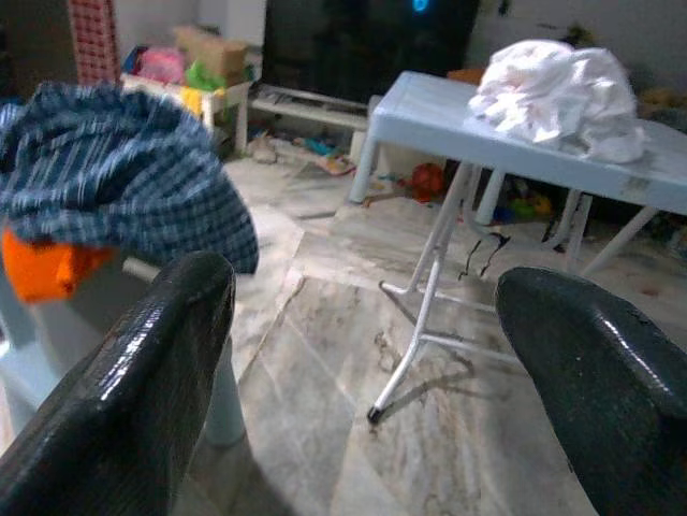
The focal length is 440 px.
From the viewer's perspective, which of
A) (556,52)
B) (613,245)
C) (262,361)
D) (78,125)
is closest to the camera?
(78,125)

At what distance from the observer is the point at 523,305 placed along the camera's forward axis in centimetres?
9.3

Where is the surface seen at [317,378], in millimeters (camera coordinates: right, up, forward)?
(-77, -314, 1149)

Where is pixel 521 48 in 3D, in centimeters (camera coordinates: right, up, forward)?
(26.9, 32.4, 67.7)

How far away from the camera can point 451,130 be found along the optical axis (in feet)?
2.05

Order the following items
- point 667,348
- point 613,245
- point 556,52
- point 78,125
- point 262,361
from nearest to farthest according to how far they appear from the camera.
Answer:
point 667,348
point 78,125
point 556,52
point 613,245
point 262,361

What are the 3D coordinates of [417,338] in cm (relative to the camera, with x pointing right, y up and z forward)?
(18.1, -20.5, 113.5)

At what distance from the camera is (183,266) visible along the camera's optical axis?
0.273 ft

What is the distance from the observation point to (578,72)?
0.59m

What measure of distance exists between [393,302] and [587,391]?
56.30 inches

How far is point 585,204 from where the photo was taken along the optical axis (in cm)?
108.5

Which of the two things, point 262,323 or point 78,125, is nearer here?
point 78,125

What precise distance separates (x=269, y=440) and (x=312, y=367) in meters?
0.25

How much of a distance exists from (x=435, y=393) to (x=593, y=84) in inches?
32.66

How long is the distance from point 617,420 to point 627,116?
0.72 m

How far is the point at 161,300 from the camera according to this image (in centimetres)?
7.1

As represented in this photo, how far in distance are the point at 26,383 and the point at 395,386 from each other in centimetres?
75.0

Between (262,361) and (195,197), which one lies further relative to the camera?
(262,361)

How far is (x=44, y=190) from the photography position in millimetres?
462

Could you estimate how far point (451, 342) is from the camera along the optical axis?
3.805 feet

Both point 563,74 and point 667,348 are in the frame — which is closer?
point 667,348

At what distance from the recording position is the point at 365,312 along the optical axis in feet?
4.68

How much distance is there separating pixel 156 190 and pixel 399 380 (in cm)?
79.3
